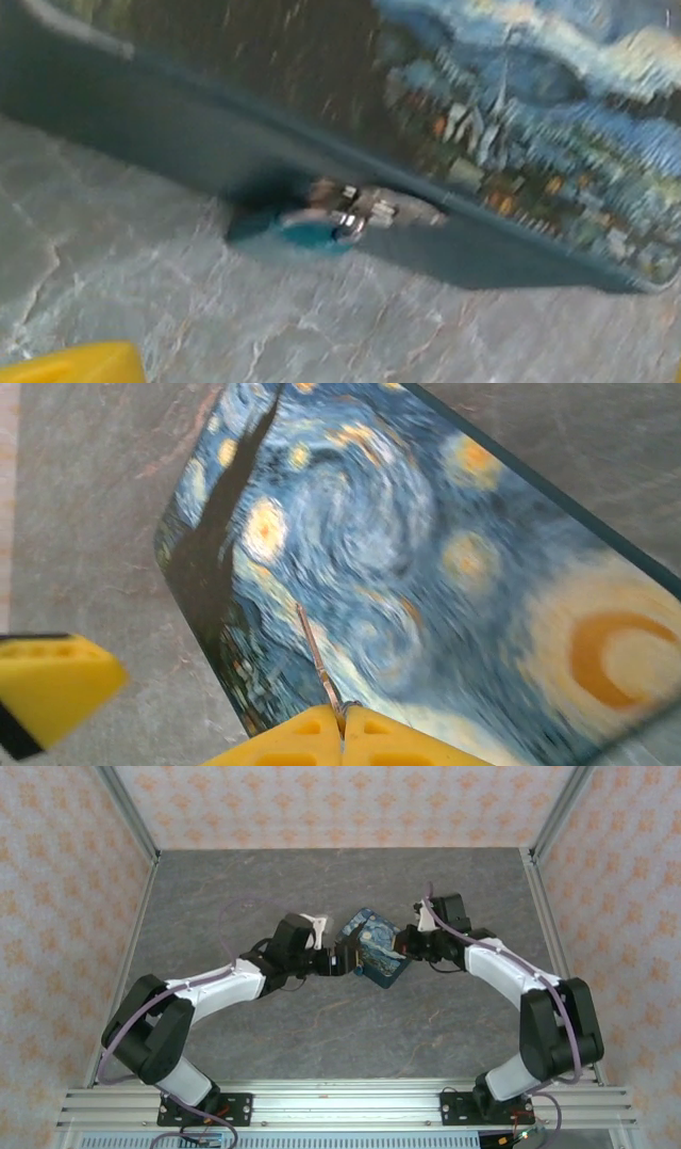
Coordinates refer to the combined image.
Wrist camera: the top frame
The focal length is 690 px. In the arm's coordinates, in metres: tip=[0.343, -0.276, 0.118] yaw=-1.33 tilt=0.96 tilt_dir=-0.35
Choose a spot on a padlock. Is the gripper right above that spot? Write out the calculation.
Padlock: pixel (301, 222)
Spot straight below the gripper: (162, 356)
Error right in the picture ≈ 0.021 m
Error up in the picture ≈ 0.032 m
Picture right, in the arm's axes = (cos(yaw), sin(yaw)) = (cos(-1.33), sin(-1.33)) = (0.238, -0.971)
Picture up, in the arm's axes = (-sin(yaw), cos(yaw)) = (0.971, 0.238)
Move = error right * picture right + error up * picture up = 0.021 * (0.238, -0.971) + 0.032 * (0.971, 0.238) = (0.036, -0.013) m
New position = tip + move = (0.343, -0.276) + (0.036, -0.013) = (0.379, -0.289) m
Distance to move = sqrt(0.036^2 + (-0.013)^2) = 0.038 m
Lined up (within 0.02 m)? 0.038 >= 0.02, so no
